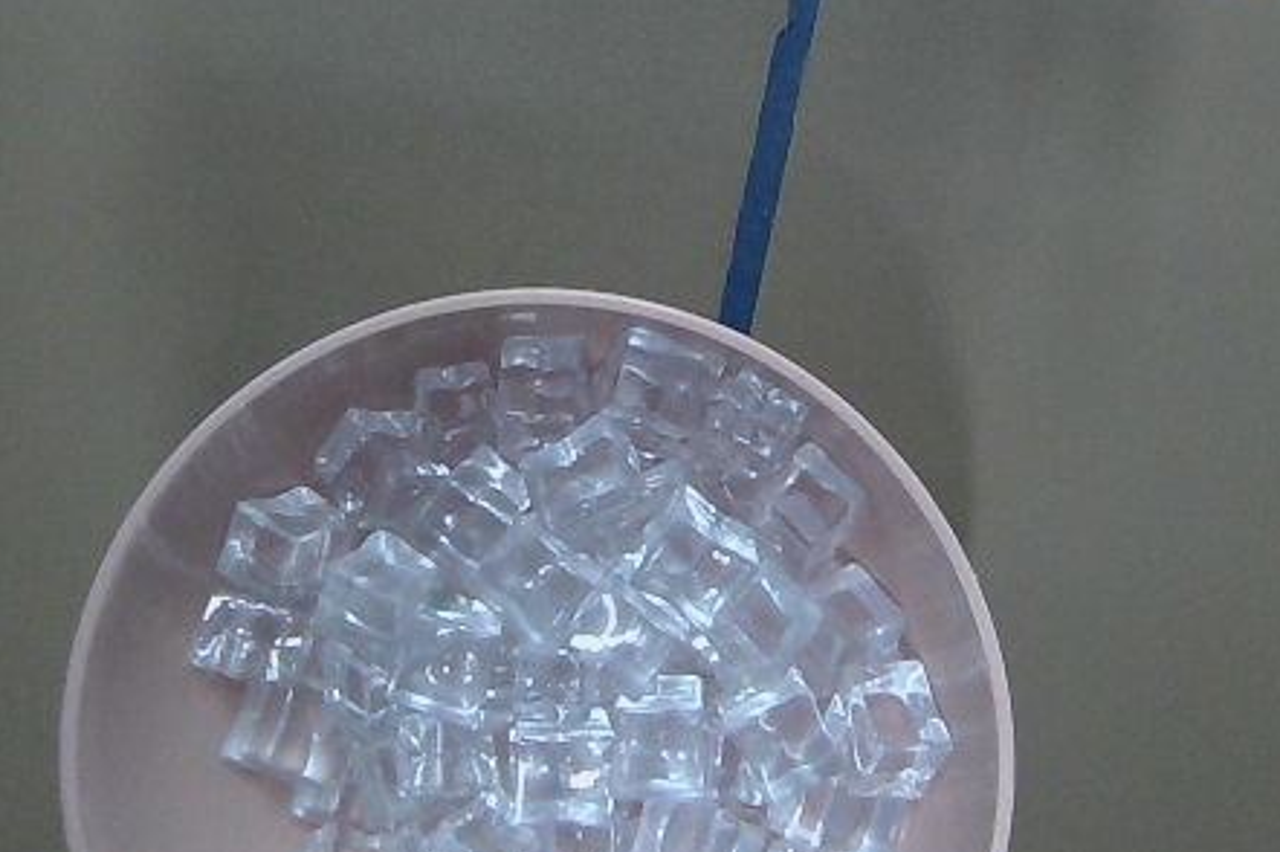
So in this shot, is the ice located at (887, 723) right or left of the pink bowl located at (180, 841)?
right

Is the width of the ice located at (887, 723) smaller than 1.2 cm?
no

